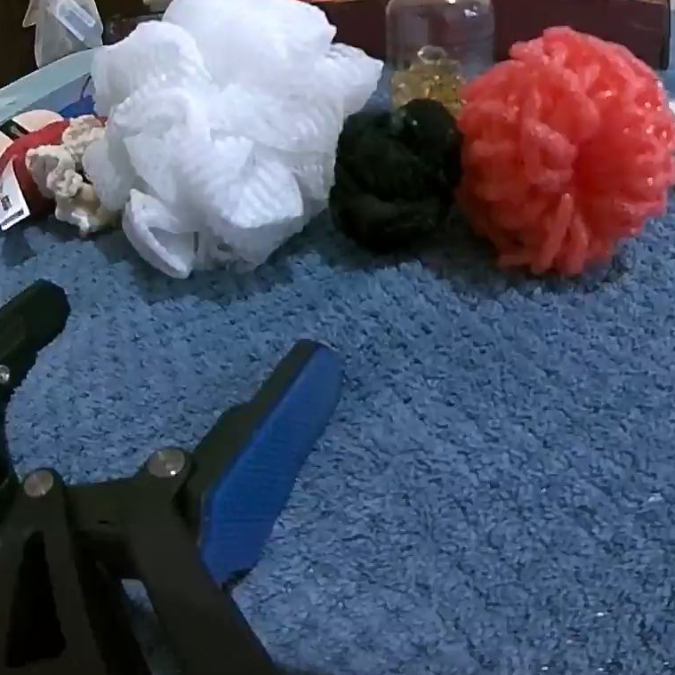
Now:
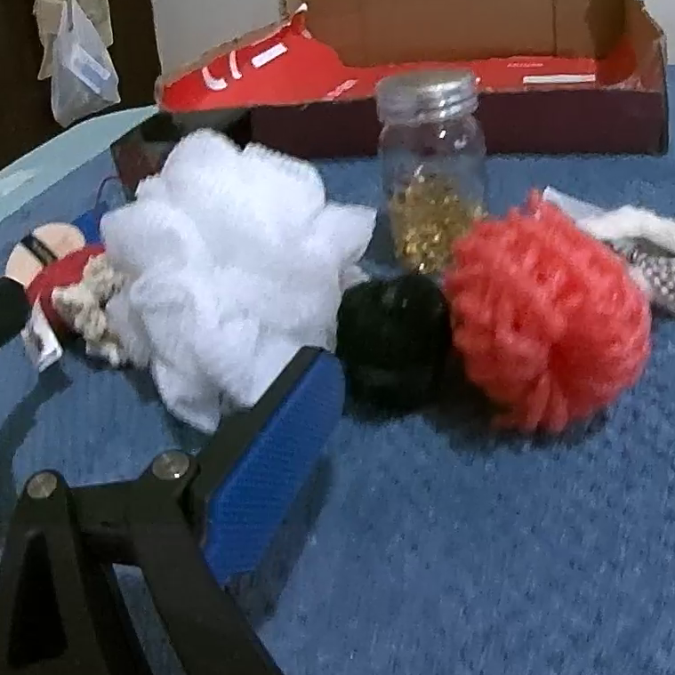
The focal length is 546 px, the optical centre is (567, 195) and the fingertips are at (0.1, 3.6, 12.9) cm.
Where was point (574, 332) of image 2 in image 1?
[606, 132]
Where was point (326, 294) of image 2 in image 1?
[329, 120]
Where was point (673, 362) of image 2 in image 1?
out of view
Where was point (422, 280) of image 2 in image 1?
[434, 106]
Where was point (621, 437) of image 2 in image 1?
[641, 286]
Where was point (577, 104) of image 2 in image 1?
[581, 11]
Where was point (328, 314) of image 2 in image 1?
[328, 141]
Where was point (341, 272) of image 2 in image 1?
[346, 106]
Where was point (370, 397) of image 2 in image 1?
[366, 236]
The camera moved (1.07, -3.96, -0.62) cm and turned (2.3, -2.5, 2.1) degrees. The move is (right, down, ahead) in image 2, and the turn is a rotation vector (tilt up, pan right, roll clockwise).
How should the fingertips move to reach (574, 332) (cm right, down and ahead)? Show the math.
Same point in image 1: (606, 132)
Lens distortion: small
With the camera's turn undone = (606, 132) rotated by (-2.3, 2.5, -2.1) degrees = (628, 152)
Disparity in y = 152 - 332 = -180 px
Pixels from centre = 152 - 195 = -43 px
Depth = (focal length × move down - pixels from centre × move ahead) / disparity = (546 × (-3.96) - (-43) × (-0.62)) / (-180) = (-2162.16 - 26.66) / (-180) = -2188.82 / (-180) = 12.2 cm
Right of the camera = (x - centre x) × depth / focal length = (574 - 567) × 12.2 / 546 = 0.2 cm
Down from the camera = (y - centre y) × depth / focal length = (332 - 195) × 12.2 / 546 = 3.1 cm
From the fingertips = (right, down, depth) - fingertips = (0.2, 3.1, 12.2) - (0.1, 3.6, 12.9) = (0.1, -0.5, -0.7) cm
Between the fingers? yes
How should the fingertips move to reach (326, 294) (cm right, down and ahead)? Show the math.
Same point in image 1: (329, 120)
Lens distortion: too large to triangulate
Depth by eye ≈ 13.9 cm
Right of the camera ≈ -6.7 cm
Down from the camera ≈ 2.8 cm
From the fingertips = (right, down, depth) - fingertips = (-6.7, 2.8, 13.9) - (0.1, 3.6, 12.9) = (-6.8, -0.8, 1.0) cm
Between the fingers? no
